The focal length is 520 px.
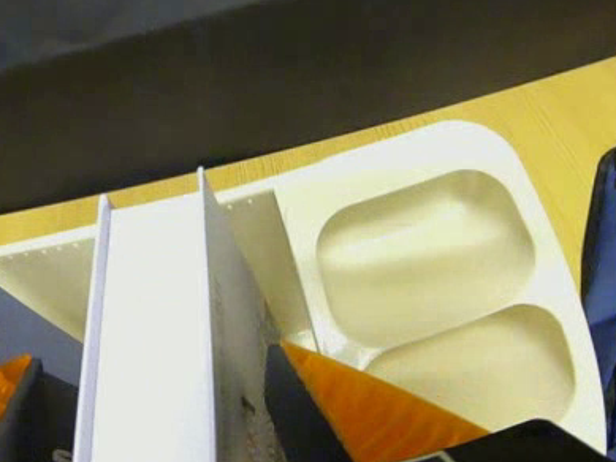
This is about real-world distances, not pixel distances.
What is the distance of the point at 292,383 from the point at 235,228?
106 mm

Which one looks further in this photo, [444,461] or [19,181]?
[19,181]

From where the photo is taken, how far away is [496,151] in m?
0.205

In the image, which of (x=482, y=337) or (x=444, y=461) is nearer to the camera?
(x=444, y=461)

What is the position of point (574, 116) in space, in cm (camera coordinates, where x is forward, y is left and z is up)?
(42.7, -26.5, 10.4)

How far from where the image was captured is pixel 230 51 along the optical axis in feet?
1.119

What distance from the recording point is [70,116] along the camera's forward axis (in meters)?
0.360

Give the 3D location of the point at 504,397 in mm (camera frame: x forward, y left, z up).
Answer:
(187, -85, -80)

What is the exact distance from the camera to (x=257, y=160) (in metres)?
0.444

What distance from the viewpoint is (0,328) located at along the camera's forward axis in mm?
148

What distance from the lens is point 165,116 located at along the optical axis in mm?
382

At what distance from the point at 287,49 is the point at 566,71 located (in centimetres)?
30.9

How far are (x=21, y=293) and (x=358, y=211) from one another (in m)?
0.169

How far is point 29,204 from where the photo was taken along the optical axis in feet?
1.444

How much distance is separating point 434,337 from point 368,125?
293mm

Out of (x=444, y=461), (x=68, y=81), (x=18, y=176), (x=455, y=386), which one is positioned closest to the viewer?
(x=444, y=461)

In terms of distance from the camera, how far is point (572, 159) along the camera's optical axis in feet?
1.322

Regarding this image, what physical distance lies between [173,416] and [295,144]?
36.6 cm

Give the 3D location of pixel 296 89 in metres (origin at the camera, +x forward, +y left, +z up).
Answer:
(0.386, 0.006, 0.127)

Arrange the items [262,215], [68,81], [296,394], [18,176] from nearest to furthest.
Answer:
[296,394]
[262,215]
[68,81]
[18,176]

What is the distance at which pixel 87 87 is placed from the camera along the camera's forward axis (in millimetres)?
339

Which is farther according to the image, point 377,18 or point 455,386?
point 377,18

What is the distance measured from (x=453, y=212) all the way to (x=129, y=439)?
161 mm
